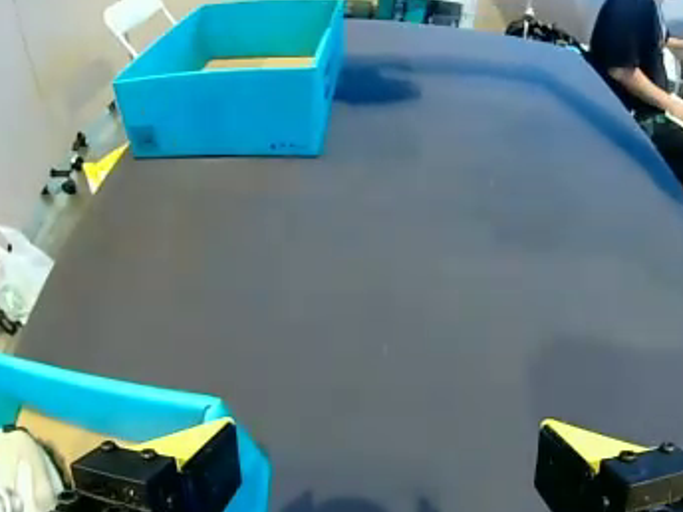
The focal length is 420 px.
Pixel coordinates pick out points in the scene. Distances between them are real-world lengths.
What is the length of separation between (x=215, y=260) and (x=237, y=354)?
0.409 ft

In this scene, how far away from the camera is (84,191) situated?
71.16 inches

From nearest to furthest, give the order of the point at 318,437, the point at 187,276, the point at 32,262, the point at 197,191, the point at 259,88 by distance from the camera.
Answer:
the point at 318,437, the point at 187,276, the point at 259,88, the point at 197,191, the point at 32,262

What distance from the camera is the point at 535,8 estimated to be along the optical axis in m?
1.786

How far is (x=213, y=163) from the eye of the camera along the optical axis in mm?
585

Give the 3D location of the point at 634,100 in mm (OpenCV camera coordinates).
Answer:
(1039, -583, 1172)

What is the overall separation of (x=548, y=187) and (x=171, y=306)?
1.711 ft

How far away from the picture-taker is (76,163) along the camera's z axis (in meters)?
1.883

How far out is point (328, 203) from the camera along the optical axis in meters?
0.524

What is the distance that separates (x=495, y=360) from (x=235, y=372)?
25.0cm

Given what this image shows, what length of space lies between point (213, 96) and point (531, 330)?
48.2cm

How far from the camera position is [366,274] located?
44.9 centimetres

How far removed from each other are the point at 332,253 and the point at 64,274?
0.350 m

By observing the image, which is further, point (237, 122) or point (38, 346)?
point (237, 122)

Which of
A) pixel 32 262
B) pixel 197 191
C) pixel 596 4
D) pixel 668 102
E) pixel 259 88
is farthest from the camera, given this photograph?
pixel 596 4

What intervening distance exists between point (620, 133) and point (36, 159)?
7.537 feet

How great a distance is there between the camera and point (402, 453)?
32.4 centimetres

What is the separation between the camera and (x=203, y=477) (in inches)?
3.43

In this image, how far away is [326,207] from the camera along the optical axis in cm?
52.0

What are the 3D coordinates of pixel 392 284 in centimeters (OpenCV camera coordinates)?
(5.3, 3.0, 44.1)

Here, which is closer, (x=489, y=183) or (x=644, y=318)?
(x=644, y=318)

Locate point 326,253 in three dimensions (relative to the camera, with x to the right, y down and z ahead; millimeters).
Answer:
(-17, -3, 471)

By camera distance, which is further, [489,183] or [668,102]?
[668,102]
